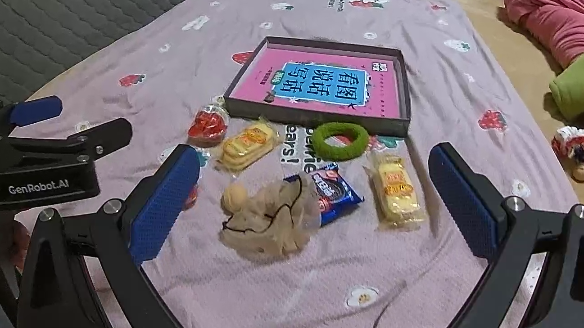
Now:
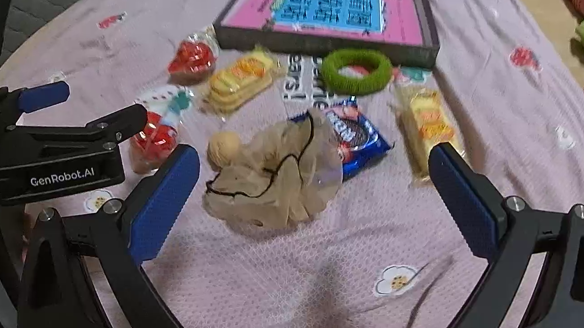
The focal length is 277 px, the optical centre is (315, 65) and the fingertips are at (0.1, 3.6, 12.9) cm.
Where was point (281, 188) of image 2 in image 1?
[277, 227]
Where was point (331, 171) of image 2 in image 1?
[314, 217]
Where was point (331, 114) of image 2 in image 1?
[316, 176]
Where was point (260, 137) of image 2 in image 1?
[262, 192]
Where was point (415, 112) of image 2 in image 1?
[382, 174]
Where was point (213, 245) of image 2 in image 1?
[226, 267]
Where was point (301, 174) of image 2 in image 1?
[292, 218]
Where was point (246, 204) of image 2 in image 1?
[252, 238]
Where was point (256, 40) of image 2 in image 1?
[260, 112]
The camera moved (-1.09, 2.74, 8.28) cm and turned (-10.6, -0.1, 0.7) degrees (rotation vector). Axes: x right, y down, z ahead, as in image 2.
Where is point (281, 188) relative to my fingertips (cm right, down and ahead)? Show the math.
Match in image 1: (277, 227)
Lens distortion: too large to triangulate
Depth by eye ≈ 16.6 cm
Right of the camera ≈ -2.2 cm
Down from the camera ≈ 7.9 cm
Offset = (right, down, depth) - fingertips = (-2.2, 7.9, 16.6) - (0.1, 3.6, 12.9) = (-2.3, 4.3, 3.7) cm
Would the fingertips close on that exact spot? no
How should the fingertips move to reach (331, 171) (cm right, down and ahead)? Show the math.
Match in image 1: (314, 217)
Lens distortion: too large to triangulate
Depth by eye ≈ 17.4 cm
Right of the camera ≈ 1.0 cm
Down from the camera ≈ 7.0 cm
Offset = (right, down, depth) - fingertips = (1.0, 7.0, 17.4) - (0.1, 3.6, 12.9) = (0.9, 3.4, 4.5) cm
Would the fingertips close on that exact spot? no
